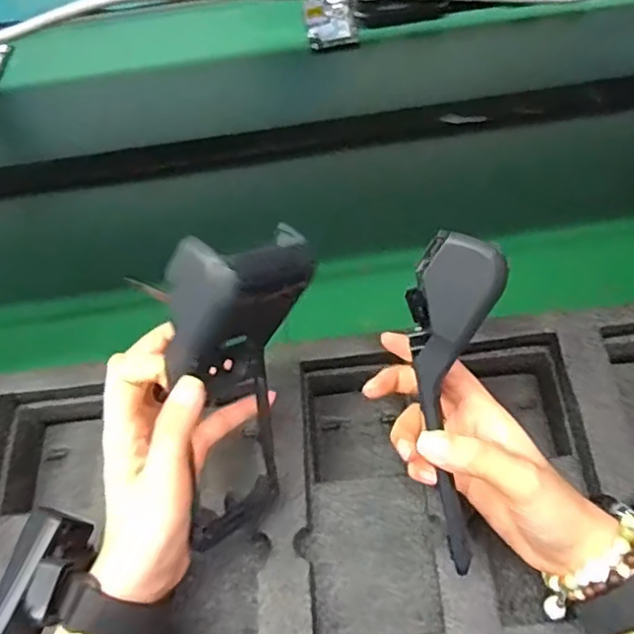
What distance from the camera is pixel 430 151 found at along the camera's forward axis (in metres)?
0.633

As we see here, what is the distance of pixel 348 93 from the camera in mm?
1005

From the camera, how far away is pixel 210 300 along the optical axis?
30.4 cm

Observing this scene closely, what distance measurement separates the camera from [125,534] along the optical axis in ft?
1.122

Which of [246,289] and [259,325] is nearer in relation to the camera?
[246,289]

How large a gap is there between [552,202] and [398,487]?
1.091 feet

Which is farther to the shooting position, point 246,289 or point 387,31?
point 387,31

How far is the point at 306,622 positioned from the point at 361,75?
0.839m

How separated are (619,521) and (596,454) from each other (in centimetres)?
8.7

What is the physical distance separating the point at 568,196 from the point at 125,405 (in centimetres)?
47.0

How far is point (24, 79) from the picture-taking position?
0.874 m

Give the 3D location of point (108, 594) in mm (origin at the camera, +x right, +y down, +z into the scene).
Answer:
(-108, 146, 340)

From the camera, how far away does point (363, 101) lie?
101.4 cm

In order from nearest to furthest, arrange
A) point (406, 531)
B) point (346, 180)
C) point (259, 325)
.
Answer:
point (259, 325), point (406, 531), point (346, 180)

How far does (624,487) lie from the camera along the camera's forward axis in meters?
0.400

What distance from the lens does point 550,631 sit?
36.9 centimetres

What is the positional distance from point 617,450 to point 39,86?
0.878 m

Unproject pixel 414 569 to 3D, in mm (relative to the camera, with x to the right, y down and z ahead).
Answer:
(69, 170, 420)

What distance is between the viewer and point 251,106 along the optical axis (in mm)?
1035

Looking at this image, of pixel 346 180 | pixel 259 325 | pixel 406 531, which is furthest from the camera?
pixel 346 180

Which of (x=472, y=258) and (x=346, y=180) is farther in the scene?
(x=346, y=180)

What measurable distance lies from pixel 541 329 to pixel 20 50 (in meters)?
0.821

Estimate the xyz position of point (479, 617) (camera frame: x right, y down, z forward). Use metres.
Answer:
(0.102, 0.183, 0.379)
